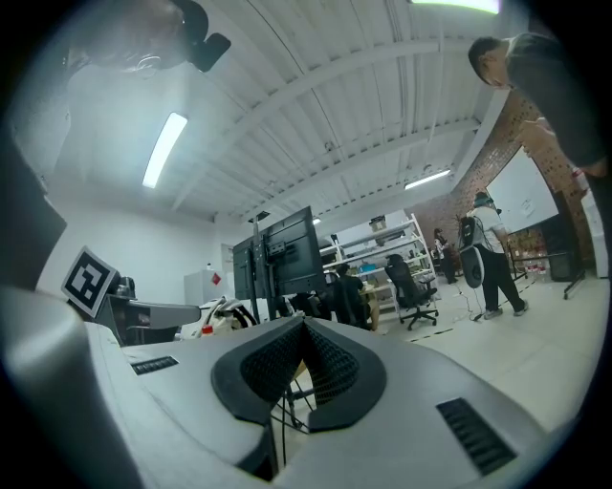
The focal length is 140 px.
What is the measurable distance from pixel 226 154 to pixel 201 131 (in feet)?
1.587

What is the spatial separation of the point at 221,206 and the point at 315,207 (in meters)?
2.289

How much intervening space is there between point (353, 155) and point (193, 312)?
2840mm

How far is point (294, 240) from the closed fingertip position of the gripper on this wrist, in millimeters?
1134

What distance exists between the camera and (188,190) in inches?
74.11

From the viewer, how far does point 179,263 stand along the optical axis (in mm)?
2050

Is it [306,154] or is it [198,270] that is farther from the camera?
[198,270]

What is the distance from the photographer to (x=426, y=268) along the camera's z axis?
2.772 meters

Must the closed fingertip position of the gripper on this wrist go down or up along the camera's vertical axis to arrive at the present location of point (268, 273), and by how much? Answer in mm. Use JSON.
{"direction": "down", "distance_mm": 198}

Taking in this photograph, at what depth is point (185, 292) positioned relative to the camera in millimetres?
1928

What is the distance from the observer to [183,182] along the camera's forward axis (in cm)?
189.1

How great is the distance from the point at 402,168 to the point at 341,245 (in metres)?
2.455

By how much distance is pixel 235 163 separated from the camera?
1.938 metres

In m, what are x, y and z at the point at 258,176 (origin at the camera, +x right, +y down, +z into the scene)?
(-0.821, -1.191, 2.311)

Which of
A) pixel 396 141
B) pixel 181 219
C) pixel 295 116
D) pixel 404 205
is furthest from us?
pixel 404 205

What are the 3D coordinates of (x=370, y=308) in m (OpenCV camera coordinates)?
(0.956, 0.955, 1.927)

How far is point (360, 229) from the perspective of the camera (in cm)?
399.9

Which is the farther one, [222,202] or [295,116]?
[222,202]

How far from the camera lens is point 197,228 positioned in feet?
8.331

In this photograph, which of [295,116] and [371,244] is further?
[371,244]

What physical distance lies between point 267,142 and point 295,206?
6.166 feet

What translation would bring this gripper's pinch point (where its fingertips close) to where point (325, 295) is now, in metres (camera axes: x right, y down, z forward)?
(0.295, 0.695, 1.924)

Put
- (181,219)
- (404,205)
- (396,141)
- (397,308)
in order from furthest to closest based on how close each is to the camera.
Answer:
(404,205) > (397,308) > (181,219) > (396,141)

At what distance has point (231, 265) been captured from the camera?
9.244 ft

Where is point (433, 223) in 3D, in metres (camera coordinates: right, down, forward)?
(3.667, -0.591, 3.330)

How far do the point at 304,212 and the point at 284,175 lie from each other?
1.580 m

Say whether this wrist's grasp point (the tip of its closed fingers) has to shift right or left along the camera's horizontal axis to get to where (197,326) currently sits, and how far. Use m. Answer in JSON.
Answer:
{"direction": "left", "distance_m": 0.556}
